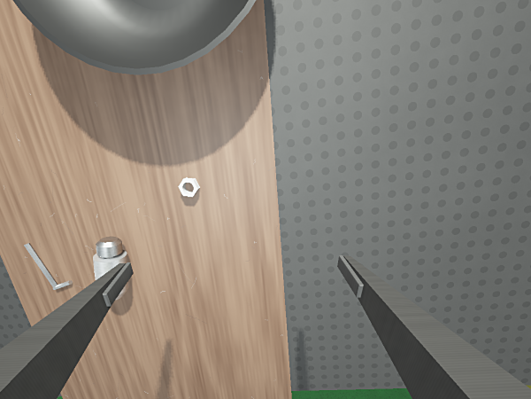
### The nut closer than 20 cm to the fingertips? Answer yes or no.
yes

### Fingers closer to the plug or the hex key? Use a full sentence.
Between the plug and the hex key, the end-of-arm tool is nearest to the plug.

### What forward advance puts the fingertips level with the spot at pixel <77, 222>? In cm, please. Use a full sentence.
The forward offset of the spot at pixel <77, 222> from the gripper's fingertips along the approach axis is 8.3 cm.

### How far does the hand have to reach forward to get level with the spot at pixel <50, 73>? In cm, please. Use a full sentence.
The spot at pixel <50, 73> lies ahead of the gripper tips, along the gripper axis, by 9.8 cm.

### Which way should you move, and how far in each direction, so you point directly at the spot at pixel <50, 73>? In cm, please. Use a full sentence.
Relative to where the gripper currently aims, the spot at pixel <50, 73> lies 13.4 cm left and 9.7 cm up.

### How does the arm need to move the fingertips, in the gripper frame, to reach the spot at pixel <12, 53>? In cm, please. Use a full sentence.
Relative to the gripper's fingertips, the spot at pixel <12, 53> is positioned 15.9 cm left, 10.9 cm up and 10.2 cm forward.

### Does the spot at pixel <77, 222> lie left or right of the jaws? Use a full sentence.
From the hand's current position, the spot at pixel <77, 222> is to the left.

